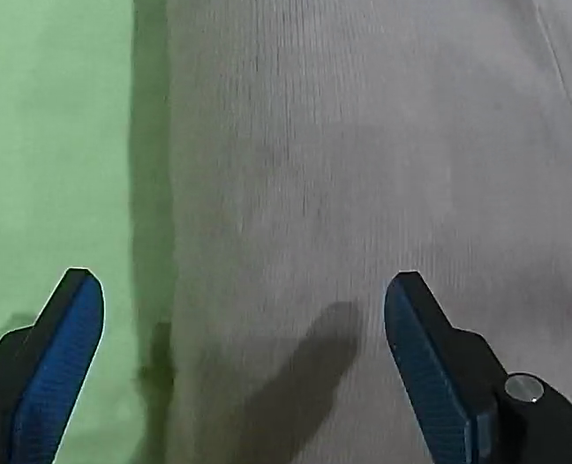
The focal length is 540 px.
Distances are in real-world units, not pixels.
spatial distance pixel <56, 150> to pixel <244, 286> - 3 inches.
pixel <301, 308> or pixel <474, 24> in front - Pixel <301, 308>.
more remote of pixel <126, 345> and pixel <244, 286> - Pixel <126, 345>.
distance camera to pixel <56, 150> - 6 inches.
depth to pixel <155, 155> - 7 inches.
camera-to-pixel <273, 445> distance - 6 inches.
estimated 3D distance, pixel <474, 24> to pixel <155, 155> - 5 inches.
